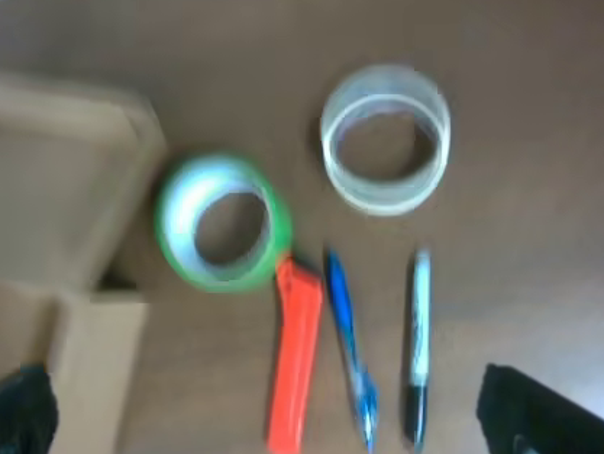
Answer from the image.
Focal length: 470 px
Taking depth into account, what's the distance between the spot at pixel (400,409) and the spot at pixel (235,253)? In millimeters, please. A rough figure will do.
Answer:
172 millimeters
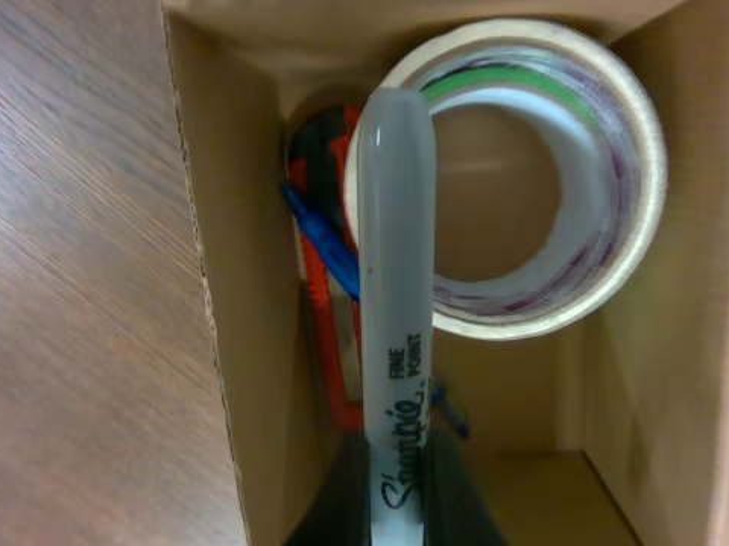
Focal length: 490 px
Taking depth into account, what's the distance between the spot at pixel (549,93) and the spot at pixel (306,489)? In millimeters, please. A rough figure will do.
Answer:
173 millimeters
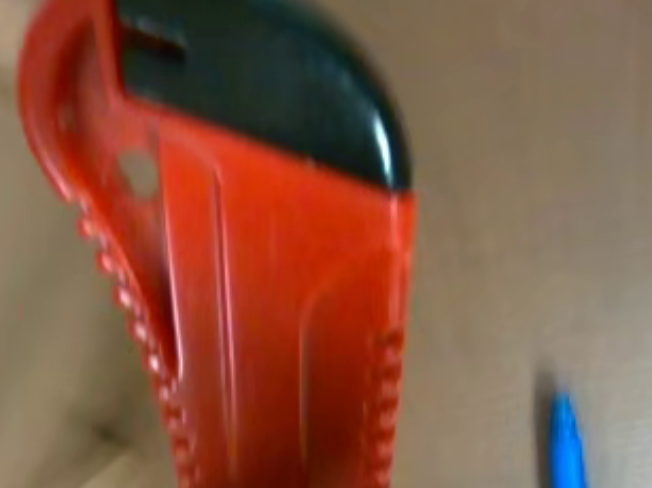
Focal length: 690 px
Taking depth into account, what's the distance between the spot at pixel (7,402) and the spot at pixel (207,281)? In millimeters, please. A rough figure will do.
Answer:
255 millimeters
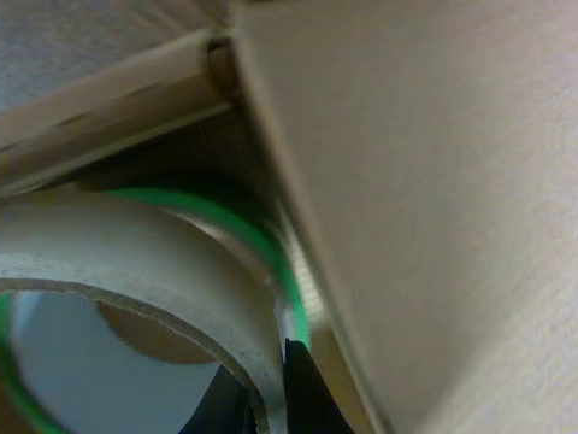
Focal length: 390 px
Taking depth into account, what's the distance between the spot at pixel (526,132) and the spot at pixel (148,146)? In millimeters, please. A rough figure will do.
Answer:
150 millimeters
